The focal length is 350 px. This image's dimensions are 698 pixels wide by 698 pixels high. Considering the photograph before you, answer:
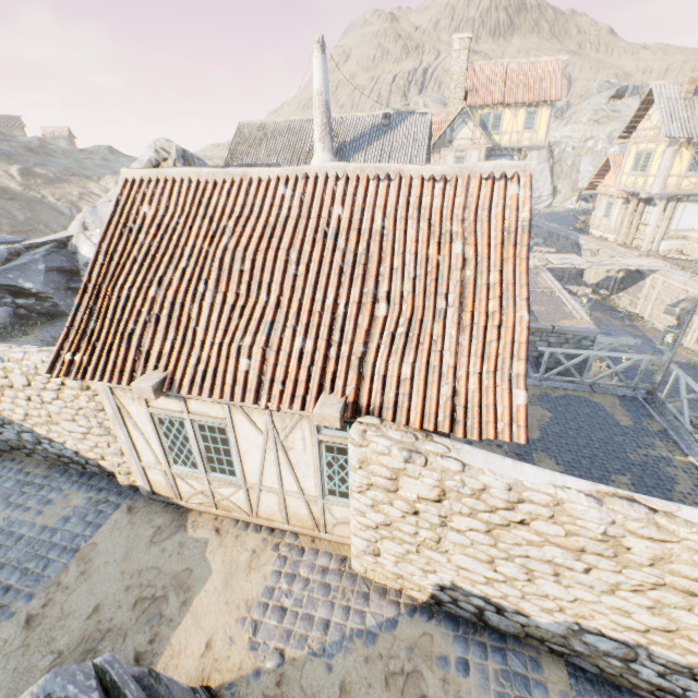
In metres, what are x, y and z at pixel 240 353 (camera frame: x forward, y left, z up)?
(5.50, 1.71, -0.08)

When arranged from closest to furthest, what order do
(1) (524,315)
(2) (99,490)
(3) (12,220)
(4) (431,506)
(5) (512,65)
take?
(4) (431,506)
(1) (524,315)
(2) (99,490)
(5) (512,65)
(3) (12,220)

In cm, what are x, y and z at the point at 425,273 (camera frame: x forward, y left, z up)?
(531, -117, 115)

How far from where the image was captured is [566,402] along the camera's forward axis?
388 inches

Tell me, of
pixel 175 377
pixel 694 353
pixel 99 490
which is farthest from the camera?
pixel 694 353

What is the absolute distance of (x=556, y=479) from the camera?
12.8ft

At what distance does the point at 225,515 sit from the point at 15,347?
533 centimetres

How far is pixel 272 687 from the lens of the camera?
15.1 ft

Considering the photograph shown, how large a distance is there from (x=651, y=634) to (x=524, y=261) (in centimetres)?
476

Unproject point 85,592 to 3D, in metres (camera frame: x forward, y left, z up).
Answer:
(5.69, 4.30, -3.98)

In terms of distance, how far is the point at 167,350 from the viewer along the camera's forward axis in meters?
5.74

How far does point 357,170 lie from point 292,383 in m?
3.87

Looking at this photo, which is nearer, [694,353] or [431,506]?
[431,506]

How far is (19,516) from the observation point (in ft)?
22.9

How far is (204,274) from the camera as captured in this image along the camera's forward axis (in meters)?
6.11

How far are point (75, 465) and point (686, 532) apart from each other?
10587 millimetres

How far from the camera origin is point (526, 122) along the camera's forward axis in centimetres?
2769

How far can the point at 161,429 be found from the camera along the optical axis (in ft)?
20.1

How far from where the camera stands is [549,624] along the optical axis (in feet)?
15.2

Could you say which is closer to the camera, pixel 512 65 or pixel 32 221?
pixel 512 65

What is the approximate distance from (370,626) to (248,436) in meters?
3.38

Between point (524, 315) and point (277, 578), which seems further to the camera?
point (277, 578)

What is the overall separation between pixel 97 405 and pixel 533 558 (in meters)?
7.43
